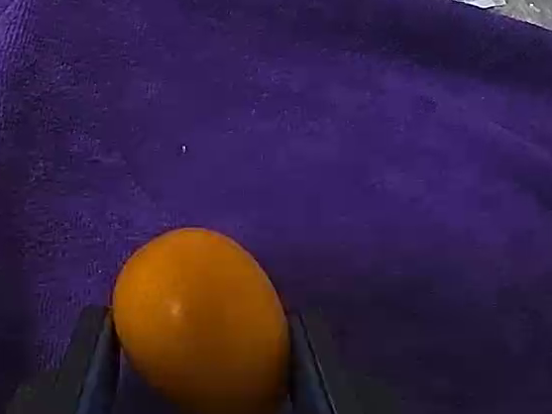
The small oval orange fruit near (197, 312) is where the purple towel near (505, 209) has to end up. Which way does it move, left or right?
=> left
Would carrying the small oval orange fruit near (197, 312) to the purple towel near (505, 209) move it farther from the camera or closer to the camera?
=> farther
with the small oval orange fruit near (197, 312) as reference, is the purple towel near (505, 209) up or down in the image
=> up
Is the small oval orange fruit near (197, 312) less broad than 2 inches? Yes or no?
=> yes
